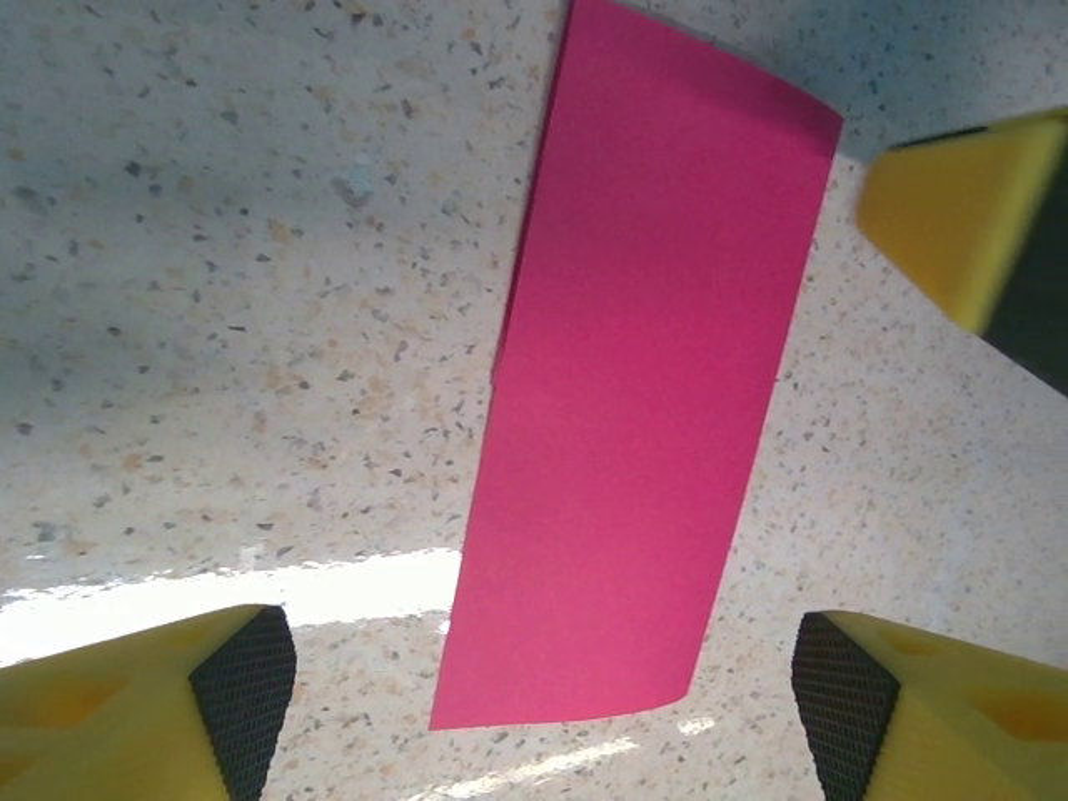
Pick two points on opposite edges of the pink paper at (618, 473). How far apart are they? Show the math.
True span ≈ 19.8 cm
Edge pixels: (566, 720), (709, 46)
Span in pixels = √((709 − 566)² + (720 − 46)²) = 689 px
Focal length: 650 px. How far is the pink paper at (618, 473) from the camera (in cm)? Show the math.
Depth = focal length × true span ÷ span in pixels = 650 × 19.8 ÷ 689 = 18.7 cm
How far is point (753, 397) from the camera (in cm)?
20.8
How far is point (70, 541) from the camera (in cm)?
12.6
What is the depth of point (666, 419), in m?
0.192
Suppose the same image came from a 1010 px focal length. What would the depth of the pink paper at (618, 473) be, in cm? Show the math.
Depth = focal length × true span ÷ span in pixels = 1010 × 19.8 ÷ 689 = 29.0 cm
